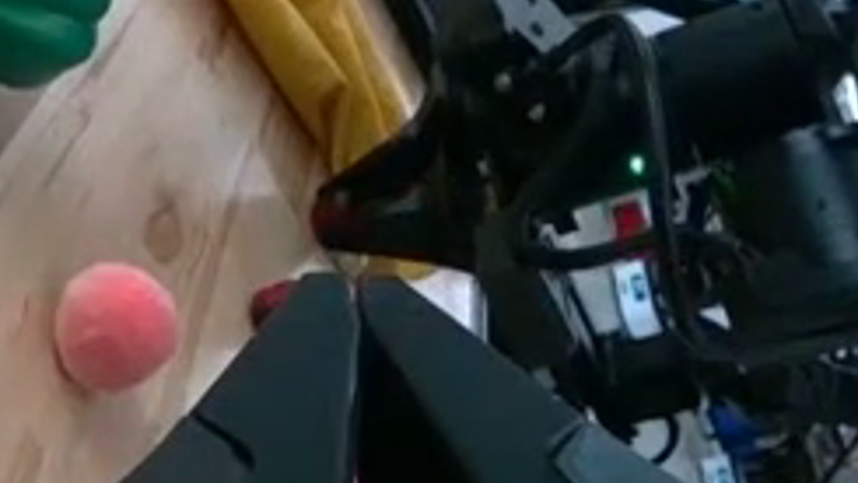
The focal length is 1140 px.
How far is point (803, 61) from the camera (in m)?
0.401
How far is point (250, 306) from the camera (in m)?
0.427
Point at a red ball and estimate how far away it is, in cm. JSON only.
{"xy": [113, 316], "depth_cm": 30.1}
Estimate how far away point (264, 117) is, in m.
0.506
